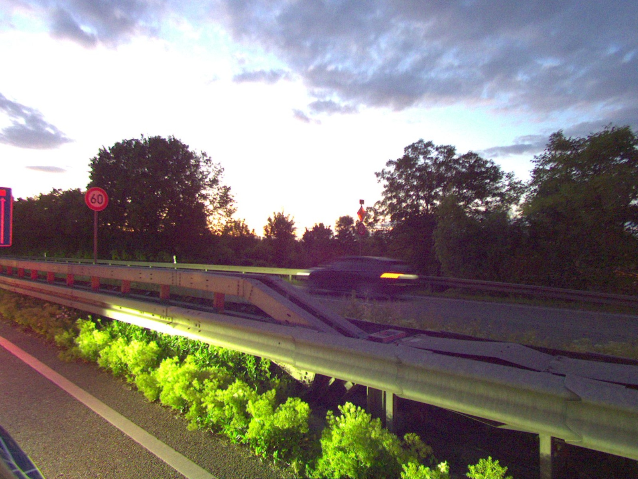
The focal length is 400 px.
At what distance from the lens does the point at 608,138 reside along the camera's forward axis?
13429 millimetres

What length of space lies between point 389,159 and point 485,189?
876cm

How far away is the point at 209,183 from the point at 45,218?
1288 inches

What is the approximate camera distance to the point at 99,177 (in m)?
38.0

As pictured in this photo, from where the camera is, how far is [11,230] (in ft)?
73.9

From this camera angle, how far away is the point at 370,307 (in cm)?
1144

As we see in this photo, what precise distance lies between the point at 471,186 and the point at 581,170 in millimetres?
16180

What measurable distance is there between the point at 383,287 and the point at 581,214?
27.6 feet

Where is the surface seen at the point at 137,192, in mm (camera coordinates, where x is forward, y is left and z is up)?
(34045, 15622, 3886)

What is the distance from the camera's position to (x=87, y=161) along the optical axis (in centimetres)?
3784

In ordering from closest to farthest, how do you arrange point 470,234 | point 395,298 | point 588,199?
point 395,298
point 588,199
point 470,234

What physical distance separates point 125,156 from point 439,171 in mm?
28680

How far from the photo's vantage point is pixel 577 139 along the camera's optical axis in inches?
601

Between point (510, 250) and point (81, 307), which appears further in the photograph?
point (510, 250)

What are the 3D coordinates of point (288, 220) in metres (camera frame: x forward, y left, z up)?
(41.90, 3.24, 1.98)

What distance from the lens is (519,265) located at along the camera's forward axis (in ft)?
55.5

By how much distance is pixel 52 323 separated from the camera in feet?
21.5

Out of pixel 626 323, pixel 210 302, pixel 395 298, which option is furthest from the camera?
pixel 395 298

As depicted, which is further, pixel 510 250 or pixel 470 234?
pixel 470 234

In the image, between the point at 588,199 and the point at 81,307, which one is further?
the point at 588,199

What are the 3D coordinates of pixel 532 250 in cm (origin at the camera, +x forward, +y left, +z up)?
(1706, -907, -44)

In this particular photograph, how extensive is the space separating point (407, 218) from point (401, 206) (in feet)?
3.75

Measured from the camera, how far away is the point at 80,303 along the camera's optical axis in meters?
6.61
